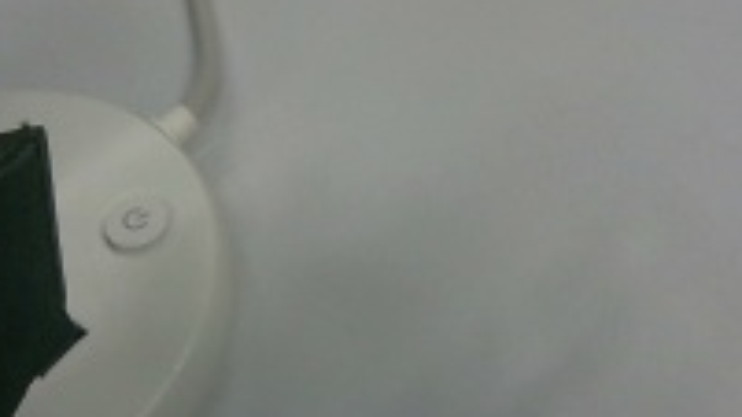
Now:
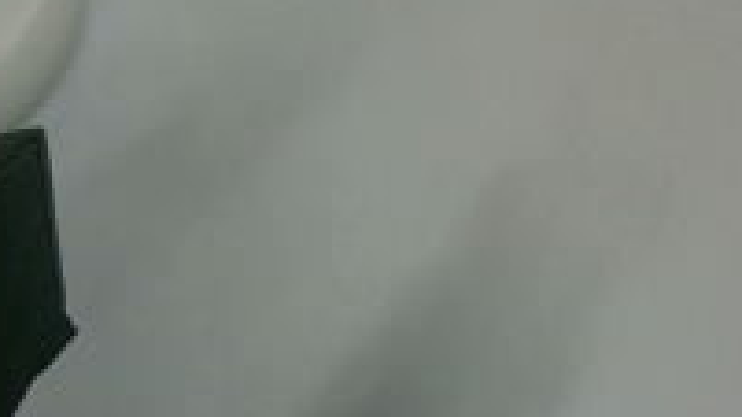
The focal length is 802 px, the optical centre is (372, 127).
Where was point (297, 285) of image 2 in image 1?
out of view
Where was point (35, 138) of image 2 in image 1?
on the gripper
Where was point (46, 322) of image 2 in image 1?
on the gripper
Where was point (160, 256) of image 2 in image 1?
out of view
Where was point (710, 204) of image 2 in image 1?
out of view
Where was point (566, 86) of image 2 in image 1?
out of view
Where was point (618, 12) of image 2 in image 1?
out of view
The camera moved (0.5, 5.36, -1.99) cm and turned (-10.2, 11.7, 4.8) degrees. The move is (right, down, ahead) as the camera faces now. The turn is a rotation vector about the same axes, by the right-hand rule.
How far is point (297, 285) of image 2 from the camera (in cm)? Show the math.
Match in image 1: out of view, so can't triangulate
Estimated depth ≈ 18.6 cm
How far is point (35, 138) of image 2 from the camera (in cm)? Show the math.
Match in image 1: it moves with the camera, so can't triangulate
Estimated depth ≈ 8.6 cm
